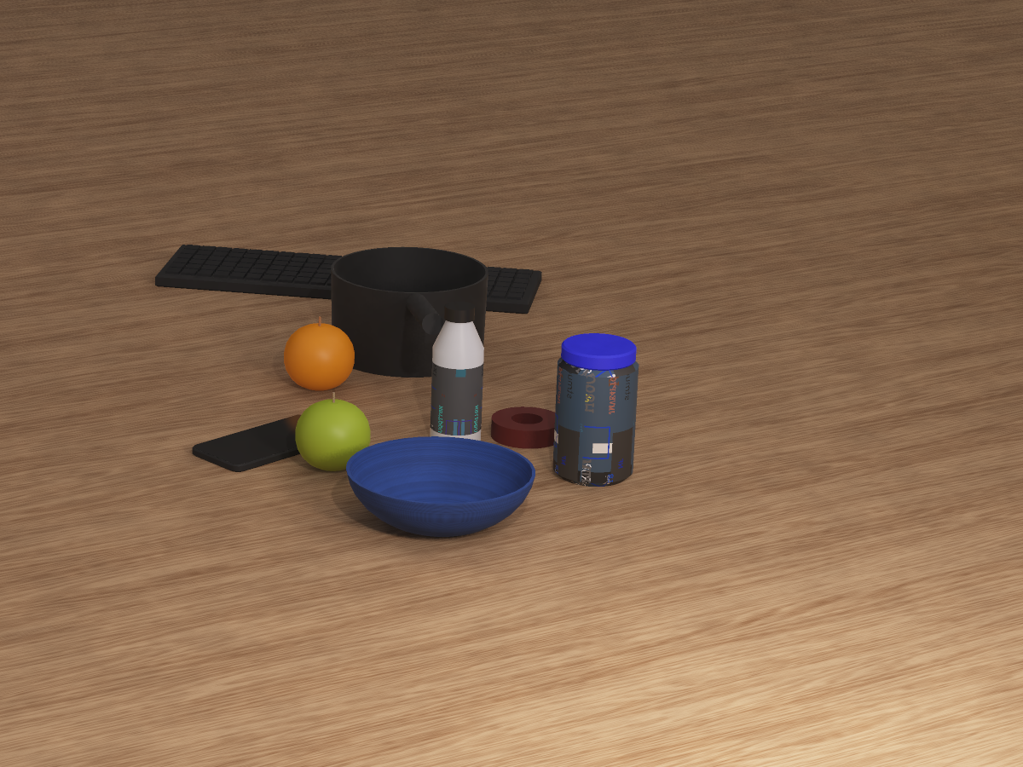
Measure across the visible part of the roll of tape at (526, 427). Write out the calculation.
True size ≈ 6.2 cm
Edges: (491, 427), (553, 427)
Apparent size = 553 - 491 = 62 px
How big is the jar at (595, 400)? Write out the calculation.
True size ≈ 14.8 cm
Edges: (592, 486), (599, 334)
Apparent size = √((599 - 592)² + (486 - 334)²) = 152 px
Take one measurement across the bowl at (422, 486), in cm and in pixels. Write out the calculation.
True size ≈ 16.6 cm
Edges: (350, 486), (531, 486)
Apparent size = 531 - 350 = 181 px
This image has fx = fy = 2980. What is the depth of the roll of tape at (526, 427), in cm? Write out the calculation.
Depth = focal length × true size / apparent size = 2980 × 6.2 / 62 = 298.0 cm
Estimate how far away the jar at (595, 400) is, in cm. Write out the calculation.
Depth = focal length × true size / apparent size = 2980 × 14.8 / 152 = 290.2 cm
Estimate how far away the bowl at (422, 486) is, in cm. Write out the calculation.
Depth = focal length × true size / apparent size = 2980 × 16.6 / 181 = 273.3 cm
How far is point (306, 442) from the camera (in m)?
2.874
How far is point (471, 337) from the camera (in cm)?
294.6
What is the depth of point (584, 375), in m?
2.849
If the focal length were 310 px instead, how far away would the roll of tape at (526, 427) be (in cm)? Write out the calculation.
Depth = focal length × true size / apparent size = 310 × 6.2 / 62 = 31.0 cm
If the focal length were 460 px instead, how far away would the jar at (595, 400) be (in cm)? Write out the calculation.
Depth = focal length × true size / apparent size = 460 × 14.8 / 152 = 44.8 cm
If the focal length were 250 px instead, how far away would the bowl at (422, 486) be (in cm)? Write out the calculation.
Depth = focal length × true size / apparent size = 250 × 16.6 / 181 = 22.9 cm
